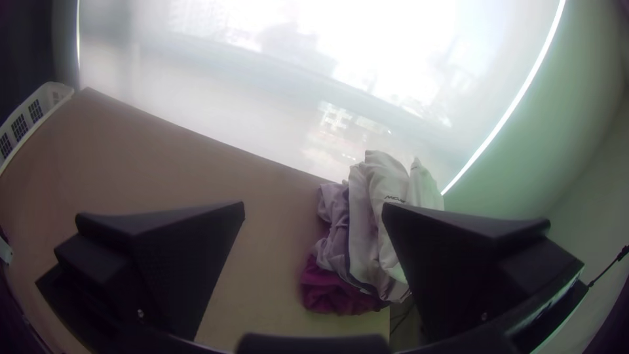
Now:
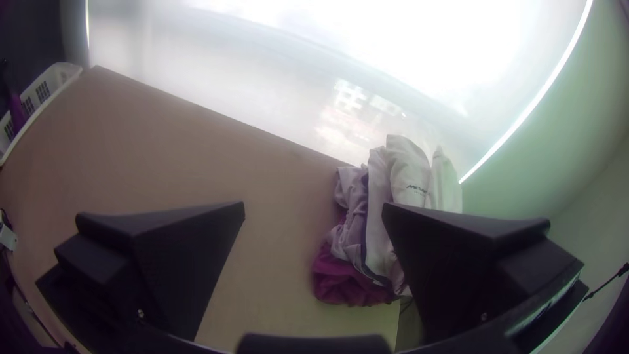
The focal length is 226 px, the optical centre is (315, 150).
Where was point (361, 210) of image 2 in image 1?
[343, 223]
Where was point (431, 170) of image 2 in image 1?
[409, 181]
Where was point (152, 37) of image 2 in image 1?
[141, 60]
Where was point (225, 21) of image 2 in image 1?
[211, 47]
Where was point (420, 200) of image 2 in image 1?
hidden
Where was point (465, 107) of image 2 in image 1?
[442, 120]
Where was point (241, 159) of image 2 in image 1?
[228, 179]
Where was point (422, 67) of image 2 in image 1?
[398, 85]
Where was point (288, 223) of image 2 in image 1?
[275, 239]
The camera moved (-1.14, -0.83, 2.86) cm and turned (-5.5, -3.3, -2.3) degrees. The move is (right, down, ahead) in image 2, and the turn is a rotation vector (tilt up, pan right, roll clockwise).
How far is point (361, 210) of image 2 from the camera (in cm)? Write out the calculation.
Same point in image 1: (343, 223)
Lens distortion: small
Corrected for the turn = (343, 223) rotated by (5.5, 3.3, 2.3) degrees = (353, 201)
Disparity in y = 201 - 210 = -9 px, too small to triangulate
Depth by eye: about 44.5 cm
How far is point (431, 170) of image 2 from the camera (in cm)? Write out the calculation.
Same point in image 1: (409, 181)
Lens distortion: too large to triangulate
Depth by eye: about 42.0 cm
